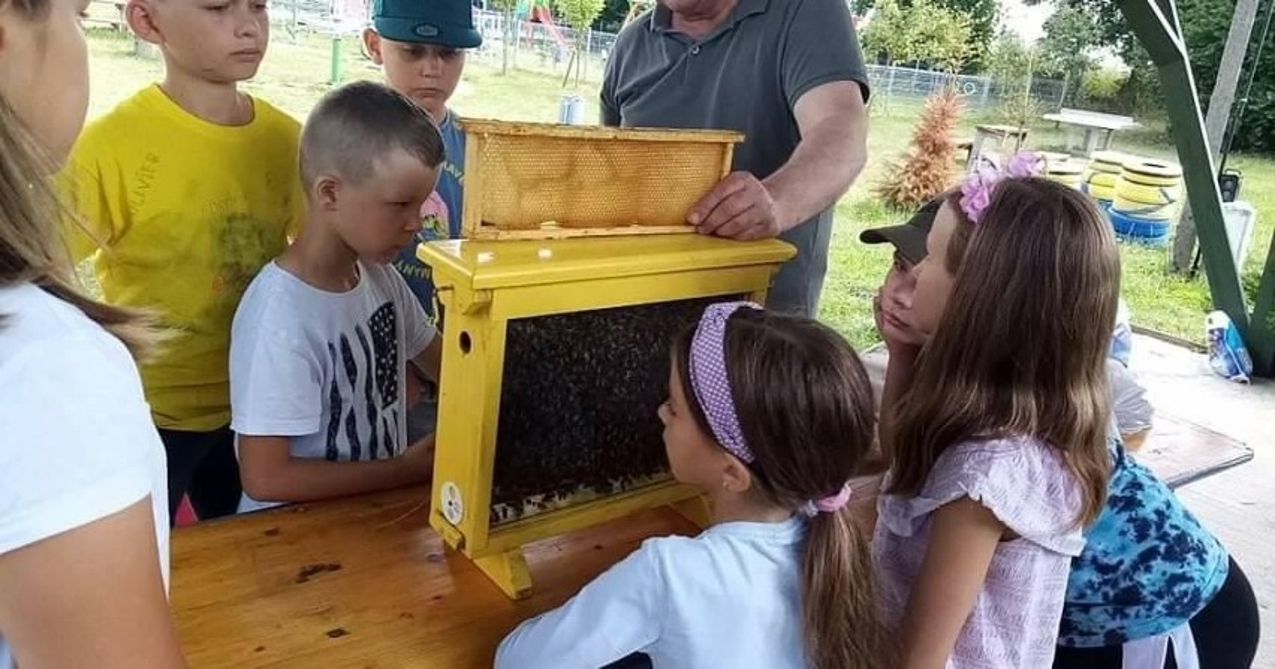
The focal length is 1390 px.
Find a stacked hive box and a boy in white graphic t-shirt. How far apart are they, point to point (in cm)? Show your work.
Stacked hive box: at (570, 328), depth ≈ 142.6 cm
Boy in white graphic t-shirt: at (338, 313), depth ≈ 171.1 cm
Gap in the image plane ≈ 30.0 cm
Depth gap = 171.1 - 142.6 = 28.5 cm
Total distance = √(gap in the image plane² + depth gap²) = √(30.0² + 28.5²) = 41.4 cm
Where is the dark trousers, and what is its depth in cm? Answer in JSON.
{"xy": [202, 472], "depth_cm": 190.9}
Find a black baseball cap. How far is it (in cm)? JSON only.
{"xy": [907, 232], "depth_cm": 175.2}
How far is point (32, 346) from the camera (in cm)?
100.2
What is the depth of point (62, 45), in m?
1.07
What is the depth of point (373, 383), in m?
1.78
